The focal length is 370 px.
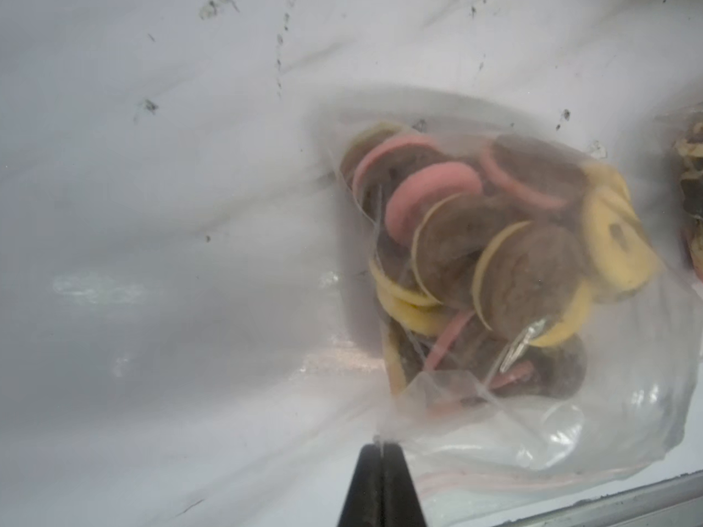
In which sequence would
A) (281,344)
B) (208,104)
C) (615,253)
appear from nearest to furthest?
(615,253) < (208,104) < (281,344)

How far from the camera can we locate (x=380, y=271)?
101 mm

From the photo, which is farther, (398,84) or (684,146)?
(684,146)

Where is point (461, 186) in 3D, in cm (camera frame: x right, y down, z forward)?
(3.0, -1.9, 9.6)

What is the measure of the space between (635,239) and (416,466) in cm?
9.0

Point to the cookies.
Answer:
(490,257)

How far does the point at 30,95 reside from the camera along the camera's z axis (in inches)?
4.26

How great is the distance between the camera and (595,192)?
0.325ft

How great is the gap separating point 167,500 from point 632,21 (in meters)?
0.26

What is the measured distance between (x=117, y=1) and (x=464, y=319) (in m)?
0.13

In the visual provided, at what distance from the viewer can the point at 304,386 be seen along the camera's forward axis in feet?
0.47

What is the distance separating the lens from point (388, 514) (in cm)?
7.1

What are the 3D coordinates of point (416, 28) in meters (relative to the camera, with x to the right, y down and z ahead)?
(0.024, -0.078, 0.129)

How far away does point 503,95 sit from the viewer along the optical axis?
0.465 ft

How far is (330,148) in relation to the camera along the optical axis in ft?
0.42

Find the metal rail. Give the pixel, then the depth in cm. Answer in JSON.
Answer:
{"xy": [603, 518], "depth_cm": 20.5}

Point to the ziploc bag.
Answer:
(603, 421)

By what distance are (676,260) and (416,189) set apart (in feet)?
0.59

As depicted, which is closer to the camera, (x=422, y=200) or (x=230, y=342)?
(x=422, y=200)

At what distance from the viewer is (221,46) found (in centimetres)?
11.7
